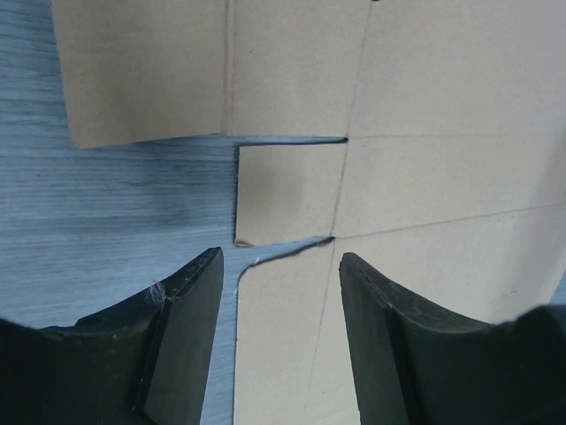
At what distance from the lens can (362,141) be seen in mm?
182

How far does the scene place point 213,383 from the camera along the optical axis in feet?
0.714

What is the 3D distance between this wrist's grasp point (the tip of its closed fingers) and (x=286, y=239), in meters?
0.041

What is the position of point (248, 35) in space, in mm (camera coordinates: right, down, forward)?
(-14, -71, 137)

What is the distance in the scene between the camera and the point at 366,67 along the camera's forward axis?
0.539ft

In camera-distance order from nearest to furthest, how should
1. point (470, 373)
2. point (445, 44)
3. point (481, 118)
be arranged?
point (470, 373) → point (445, 44) → point (481, 118)

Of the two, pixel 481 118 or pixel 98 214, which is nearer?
pixel 98 214

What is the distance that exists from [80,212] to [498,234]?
0.295m

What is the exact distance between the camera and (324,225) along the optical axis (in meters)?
0.197

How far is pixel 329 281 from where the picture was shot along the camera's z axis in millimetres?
220

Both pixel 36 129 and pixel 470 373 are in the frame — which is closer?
pixel 470 373

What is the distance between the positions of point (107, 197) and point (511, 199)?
279 mm

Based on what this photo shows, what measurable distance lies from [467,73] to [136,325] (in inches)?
8.15

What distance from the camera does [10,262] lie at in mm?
136

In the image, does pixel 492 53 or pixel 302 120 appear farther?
pixel 492 53

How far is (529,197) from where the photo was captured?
0.905 feet

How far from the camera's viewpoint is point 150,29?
0.401 ft

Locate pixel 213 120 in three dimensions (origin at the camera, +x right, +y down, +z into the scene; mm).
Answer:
(-29, -39, 145)

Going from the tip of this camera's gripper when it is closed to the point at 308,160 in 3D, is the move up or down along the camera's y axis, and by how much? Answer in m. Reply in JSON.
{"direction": "up", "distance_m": 0.044}

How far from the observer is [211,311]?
0.127 metres

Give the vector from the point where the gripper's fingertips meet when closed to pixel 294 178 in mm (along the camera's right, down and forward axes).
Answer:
(8, -35, 25)

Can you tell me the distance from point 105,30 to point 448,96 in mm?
172

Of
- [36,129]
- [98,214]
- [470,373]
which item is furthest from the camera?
[98,214]

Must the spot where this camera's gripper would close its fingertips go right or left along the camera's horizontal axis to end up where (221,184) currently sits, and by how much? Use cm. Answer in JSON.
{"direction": "left", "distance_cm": 2.6}

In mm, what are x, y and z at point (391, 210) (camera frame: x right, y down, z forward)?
(67, -2, 215)

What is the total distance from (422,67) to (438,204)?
0.093 metres

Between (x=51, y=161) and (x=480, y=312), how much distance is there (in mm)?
362
